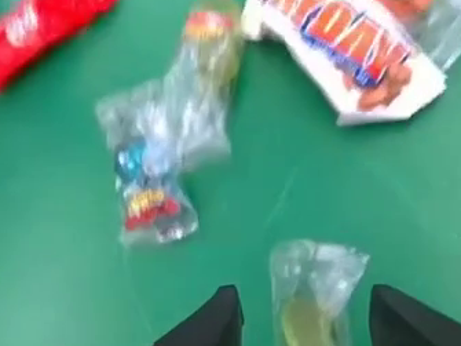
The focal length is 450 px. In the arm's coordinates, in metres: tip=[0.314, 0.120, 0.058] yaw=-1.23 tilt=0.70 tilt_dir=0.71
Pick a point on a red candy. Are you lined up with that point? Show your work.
Red candy: at (50, 15)
Going straight down, the gripper lands at: (334, 330)
Gap right in the picture ≈ -0.132 m
Gap up in the picture ≈ 0.156 m
Picture right, in the arm's axes = (cos(yaw), sin(yaw)) = (cos(-1.23), sin(-1.23)) = (0.334, -0.942)
Picture up, in the arm's axes = (-sin(yaw), cos(yaw)) = (0.942, 0.334)
Move = gap right × picture right + gap up × picture up = -0.132 × (0.334, -0.942) + 0.156 × (0.942, 0.334) = (0.103, 0.176) m
Target = tip + move = (0.314, 0.120) + (0.103, 0.176) = (0.417, 0.296) m
Distance to move = √(0.103² + 0.176²) = 0.204 m
Lined up (within 0.02 m)? 0.204 ≥ 0.02, so no
